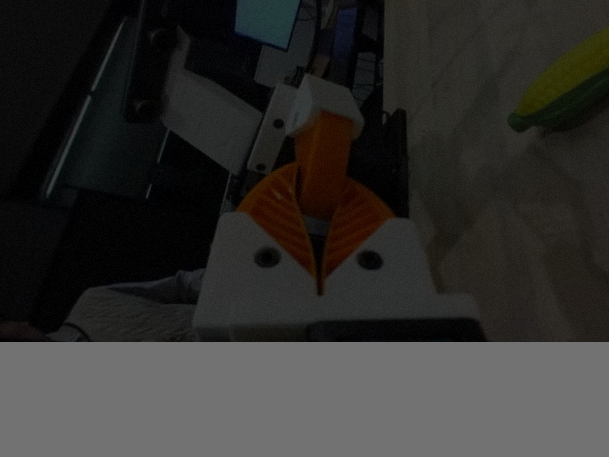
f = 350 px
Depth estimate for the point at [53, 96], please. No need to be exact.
About 2.1 m
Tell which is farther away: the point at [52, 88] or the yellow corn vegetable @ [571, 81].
The point at [52, 88]
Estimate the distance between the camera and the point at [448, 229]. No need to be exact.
About 0.3 m
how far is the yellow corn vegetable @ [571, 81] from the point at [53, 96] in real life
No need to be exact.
About 2.6 m
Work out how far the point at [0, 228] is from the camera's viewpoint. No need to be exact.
About 1.8 m
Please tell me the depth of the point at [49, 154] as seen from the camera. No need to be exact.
About 2.2 m
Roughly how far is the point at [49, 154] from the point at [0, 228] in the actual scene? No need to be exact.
About 0.6 m
